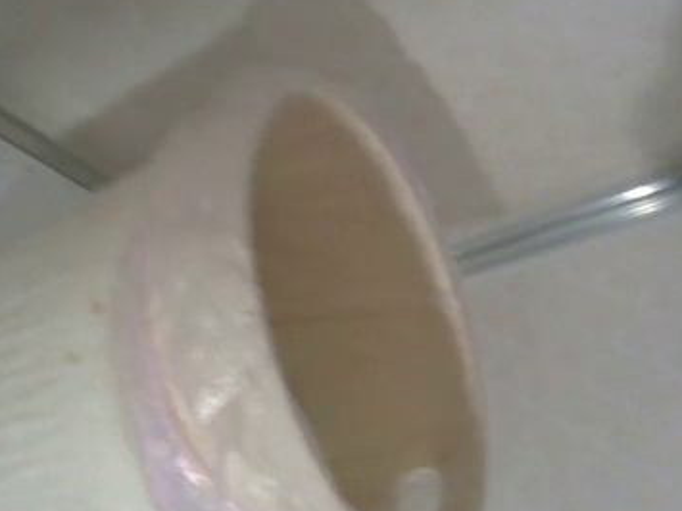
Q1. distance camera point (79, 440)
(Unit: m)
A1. 0.326

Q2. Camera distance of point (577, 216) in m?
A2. 0.848

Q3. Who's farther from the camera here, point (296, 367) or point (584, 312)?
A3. point (584, 312)

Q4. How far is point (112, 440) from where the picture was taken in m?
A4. 0.315

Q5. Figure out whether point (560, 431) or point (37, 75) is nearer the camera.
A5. point (37, 75)

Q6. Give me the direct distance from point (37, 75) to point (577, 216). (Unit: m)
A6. 0.572

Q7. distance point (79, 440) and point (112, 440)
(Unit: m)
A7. 0.021

